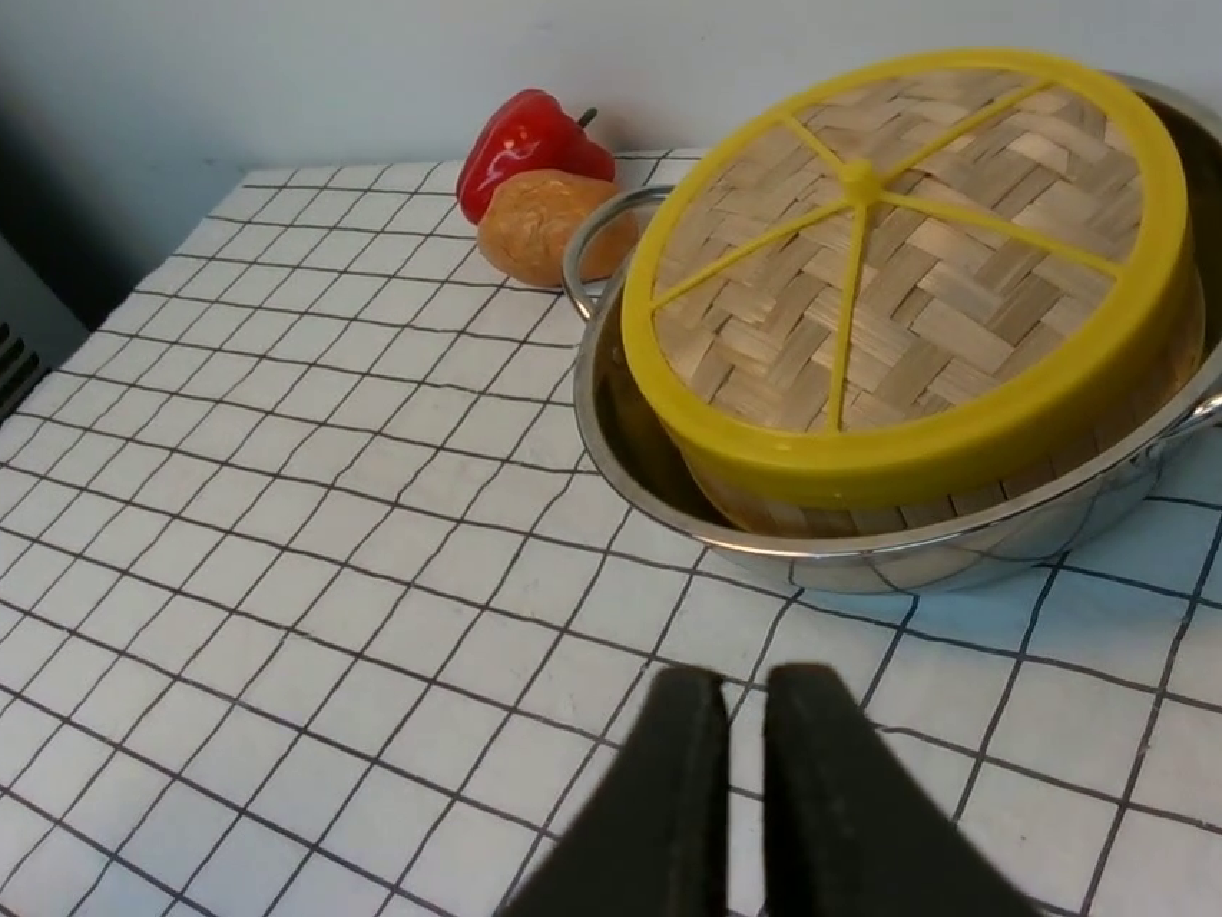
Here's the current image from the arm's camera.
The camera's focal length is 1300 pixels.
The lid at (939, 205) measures 217 mm across.
